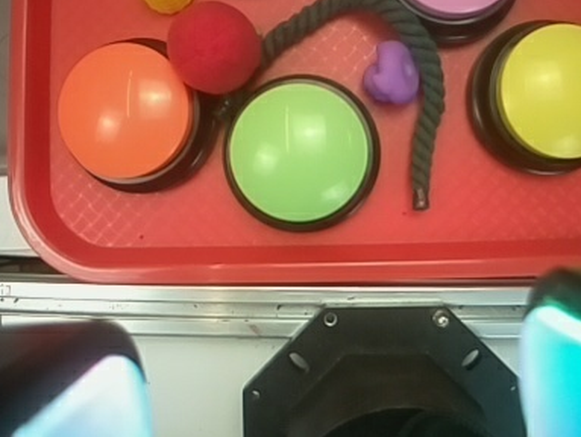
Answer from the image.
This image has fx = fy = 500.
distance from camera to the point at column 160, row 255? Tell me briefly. I'd say 0.301 metres.
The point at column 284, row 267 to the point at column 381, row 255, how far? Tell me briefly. My estimate is 0.056 metres.
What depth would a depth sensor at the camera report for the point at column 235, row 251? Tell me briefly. It's about 0.299 metres away.
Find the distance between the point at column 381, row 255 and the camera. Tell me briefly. 0.289 metres.
